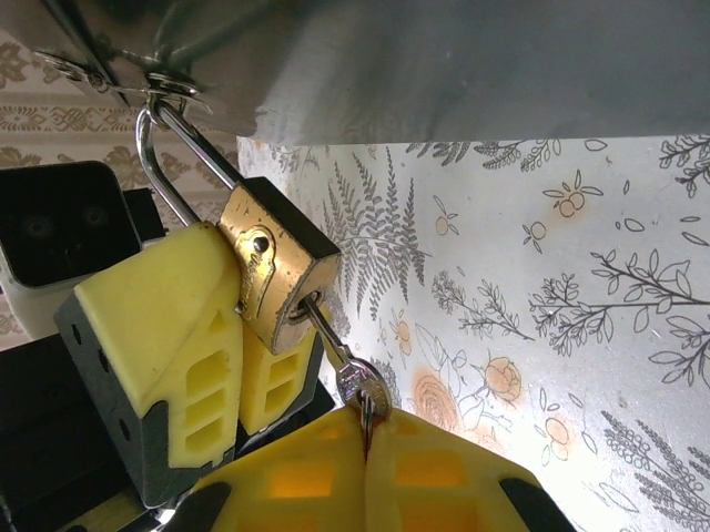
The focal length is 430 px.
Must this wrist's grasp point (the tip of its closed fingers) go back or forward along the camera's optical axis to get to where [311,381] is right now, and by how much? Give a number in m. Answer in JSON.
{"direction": "forward", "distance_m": 0.040}

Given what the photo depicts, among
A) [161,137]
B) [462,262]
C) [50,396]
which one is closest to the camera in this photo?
[50,396]

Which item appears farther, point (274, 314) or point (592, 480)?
point (592, 480)

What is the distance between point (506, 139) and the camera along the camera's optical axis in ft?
0.431

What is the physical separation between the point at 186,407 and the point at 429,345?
12.8cm

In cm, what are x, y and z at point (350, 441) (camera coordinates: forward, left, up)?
(7.5, 0.1, -3.0)

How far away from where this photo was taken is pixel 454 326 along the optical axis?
0.183 metres

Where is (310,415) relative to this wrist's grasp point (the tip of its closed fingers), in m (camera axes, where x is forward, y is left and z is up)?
(0.059, 0.018, -0.017)

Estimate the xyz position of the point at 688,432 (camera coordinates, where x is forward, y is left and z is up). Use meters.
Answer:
(0.101, -0.078, -0.039)

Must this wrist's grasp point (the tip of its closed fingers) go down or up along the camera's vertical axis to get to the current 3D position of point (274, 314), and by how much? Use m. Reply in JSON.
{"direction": "up", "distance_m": 0.026}

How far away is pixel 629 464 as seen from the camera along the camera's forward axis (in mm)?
116

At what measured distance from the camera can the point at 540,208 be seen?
0.133m

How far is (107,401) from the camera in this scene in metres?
0.104

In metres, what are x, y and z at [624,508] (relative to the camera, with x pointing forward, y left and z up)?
(0.119, -0.074, -0.067)

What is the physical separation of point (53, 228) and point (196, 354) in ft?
0.319

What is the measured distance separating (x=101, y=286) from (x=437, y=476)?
79mm

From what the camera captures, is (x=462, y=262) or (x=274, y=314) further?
(x=462, y=262)

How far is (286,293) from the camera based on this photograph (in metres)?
0.084

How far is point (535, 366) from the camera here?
14.3cm

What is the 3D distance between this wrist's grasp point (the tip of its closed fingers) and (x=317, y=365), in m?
0.040

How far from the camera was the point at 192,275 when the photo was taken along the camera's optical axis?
9.0 cm

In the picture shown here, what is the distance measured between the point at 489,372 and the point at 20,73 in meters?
0.708

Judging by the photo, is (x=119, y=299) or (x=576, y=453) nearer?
(x=119, y=299)

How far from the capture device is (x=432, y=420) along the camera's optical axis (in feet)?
0.687

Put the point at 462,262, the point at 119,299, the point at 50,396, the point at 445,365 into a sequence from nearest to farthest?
the point at 119,299 < the point at 50,396 < the point at 462,262 < the point at 445,365

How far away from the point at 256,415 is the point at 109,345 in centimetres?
4.6

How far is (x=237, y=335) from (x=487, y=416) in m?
0.115
